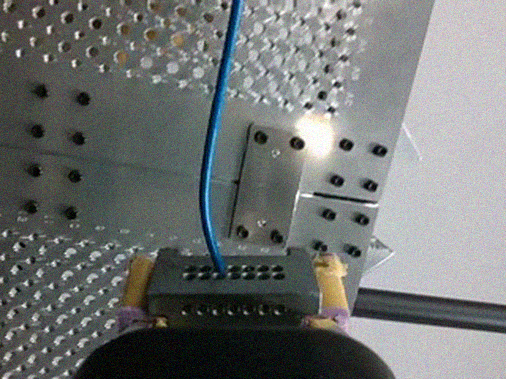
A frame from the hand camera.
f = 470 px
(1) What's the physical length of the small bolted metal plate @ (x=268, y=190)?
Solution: About 96 millimetres, I think.
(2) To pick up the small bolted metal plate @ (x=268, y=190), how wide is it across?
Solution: 48 millimetres, roughly.
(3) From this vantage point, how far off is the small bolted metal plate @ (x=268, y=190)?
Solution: Estimated at 390 millimetres.
